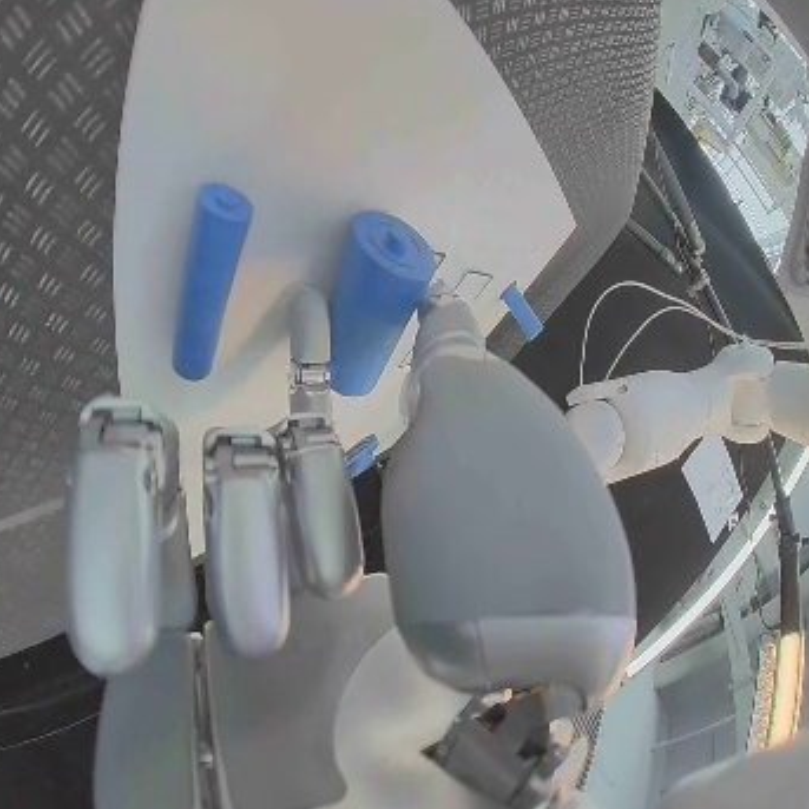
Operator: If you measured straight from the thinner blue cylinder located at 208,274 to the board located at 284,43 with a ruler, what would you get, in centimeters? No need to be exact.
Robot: 5 cm.
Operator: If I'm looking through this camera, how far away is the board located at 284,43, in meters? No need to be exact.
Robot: 0.05 m.
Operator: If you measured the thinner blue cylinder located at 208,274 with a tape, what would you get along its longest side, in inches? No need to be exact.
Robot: 2 in.
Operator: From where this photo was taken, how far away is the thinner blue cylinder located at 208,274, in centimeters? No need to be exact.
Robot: 7 cm.
